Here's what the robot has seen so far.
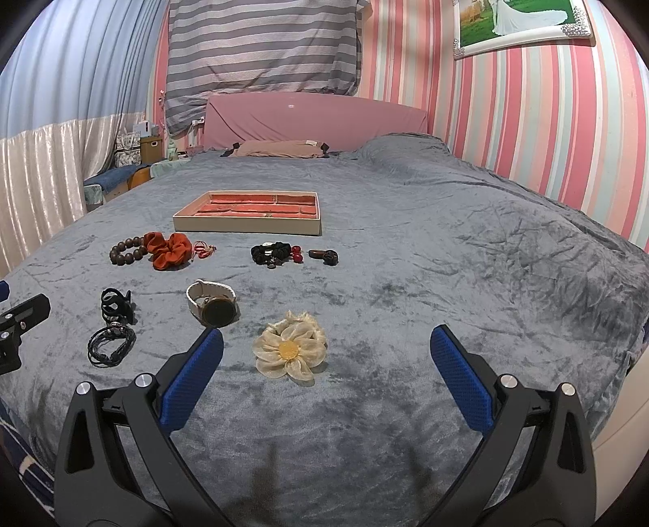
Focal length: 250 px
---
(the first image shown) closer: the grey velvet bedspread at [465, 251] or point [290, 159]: the grey velvet bedspread at [465, 251]
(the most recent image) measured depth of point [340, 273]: 40.3cm
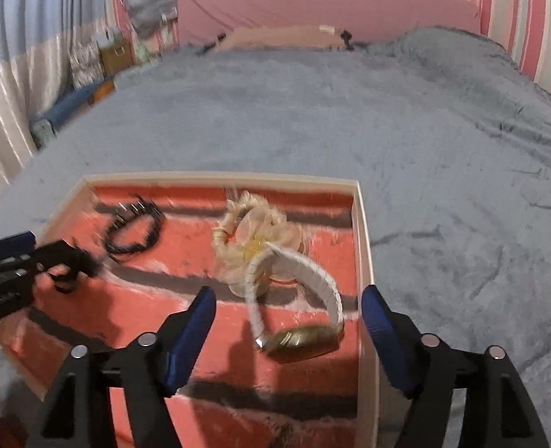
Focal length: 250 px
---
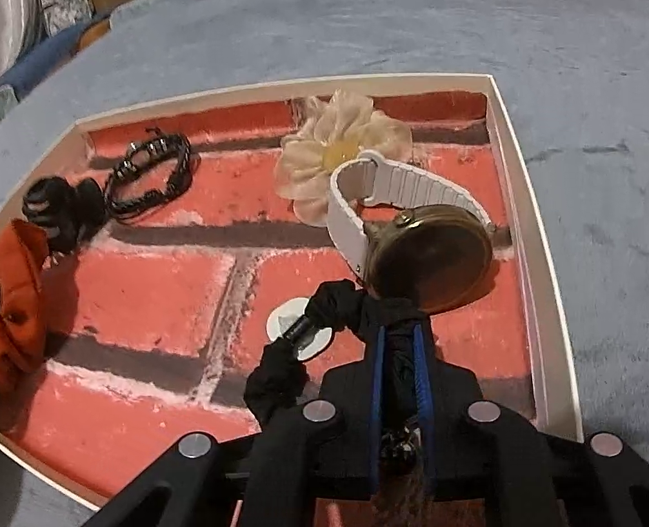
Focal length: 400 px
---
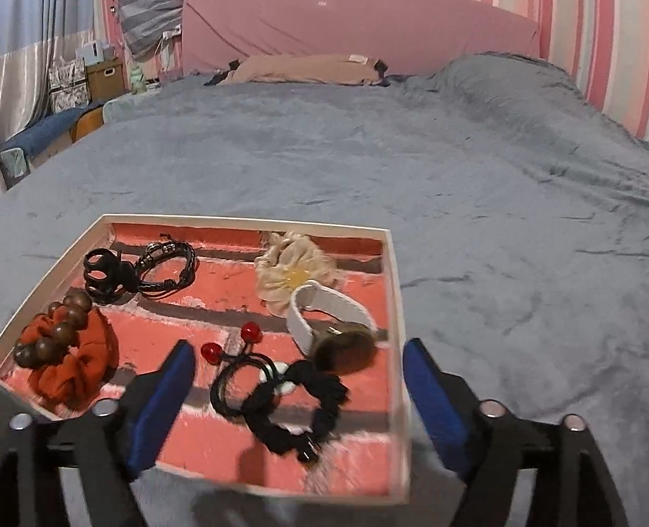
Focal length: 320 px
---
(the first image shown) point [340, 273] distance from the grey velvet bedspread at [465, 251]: 29.2cm
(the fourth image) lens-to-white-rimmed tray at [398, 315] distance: 22.9cm
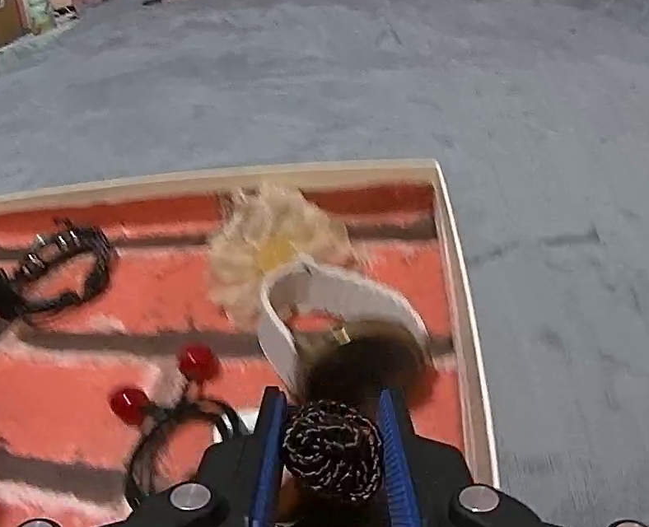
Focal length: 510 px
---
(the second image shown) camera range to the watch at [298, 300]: 17.9cm
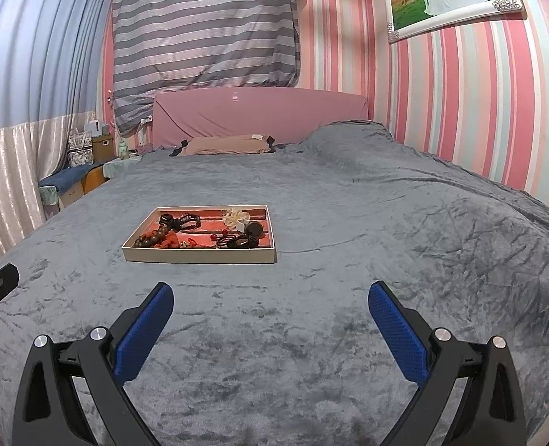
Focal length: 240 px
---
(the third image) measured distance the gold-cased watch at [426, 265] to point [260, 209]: 10.5cm
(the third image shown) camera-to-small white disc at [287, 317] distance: 15.0cm
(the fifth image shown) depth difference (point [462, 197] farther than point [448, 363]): 10.0cm
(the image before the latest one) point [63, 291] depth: 25.4cm
